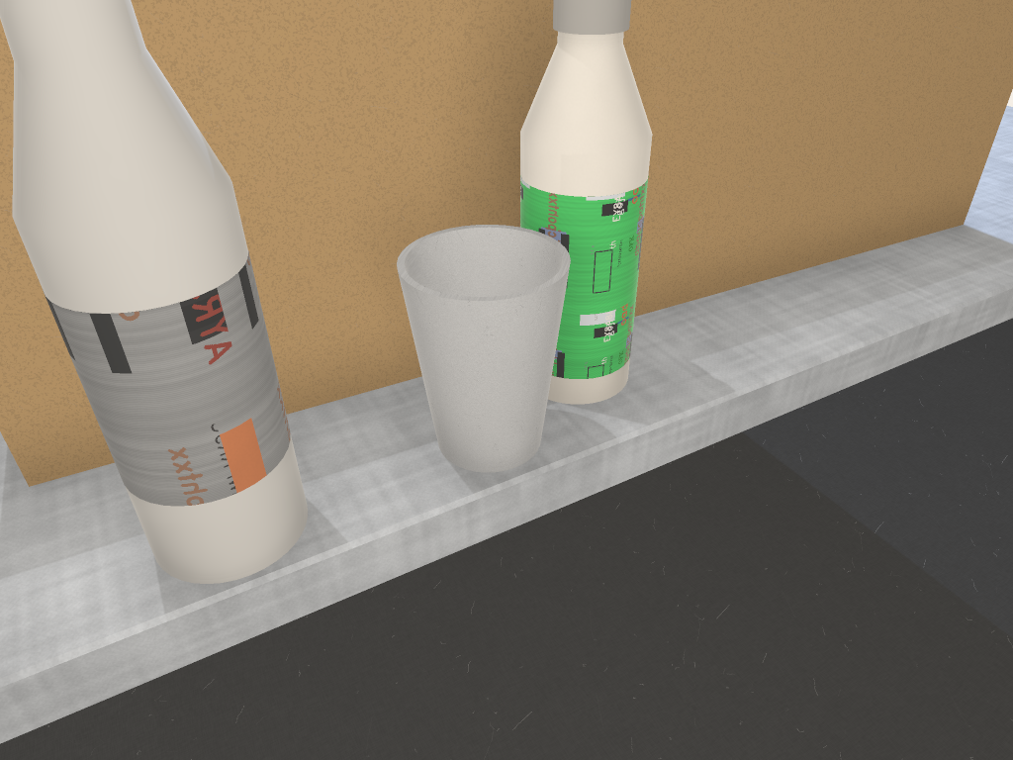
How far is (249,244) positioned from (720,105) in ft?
0.803

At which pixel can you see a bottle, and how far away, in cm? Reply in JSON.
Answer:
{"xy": [590, 192], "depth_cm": 30.0}

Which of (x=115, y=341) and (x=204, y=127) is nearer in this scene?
(x=115, y=341)

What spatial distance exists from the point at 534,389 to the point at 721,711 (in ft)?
3.118

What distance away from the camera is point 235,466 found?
0.250m

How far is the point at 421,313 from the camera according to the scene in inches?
10.87

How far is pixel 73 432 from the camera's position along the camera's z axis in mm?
314

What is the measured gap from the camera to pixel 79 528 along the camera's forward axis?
297mm

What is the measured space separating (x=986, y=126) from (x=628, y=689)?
88.5cm

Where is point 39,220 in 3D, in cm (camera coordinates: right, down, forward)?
(-12.4, -4.2, 19.5)

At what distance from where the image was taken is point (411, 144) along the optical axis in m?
0.316

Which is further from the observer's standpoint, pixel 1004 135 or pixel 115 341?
pixel 1004 135

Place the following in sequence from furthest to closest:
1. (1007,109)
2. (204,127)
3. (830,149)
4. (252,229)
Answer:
(1007,109) → (830,149) → (252,229) → (204,127)

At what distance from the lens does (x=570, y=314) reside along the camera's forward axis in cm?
33.3

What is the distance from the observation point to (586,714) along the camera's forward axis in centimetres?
106.4

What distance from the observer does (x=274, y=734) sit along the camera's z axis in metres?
1.045

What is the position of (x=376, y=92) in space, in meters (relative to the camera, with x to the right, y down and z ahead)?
(-0.053, -0.116, 0.299)

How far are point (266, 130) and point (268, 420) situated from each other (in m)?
0.116
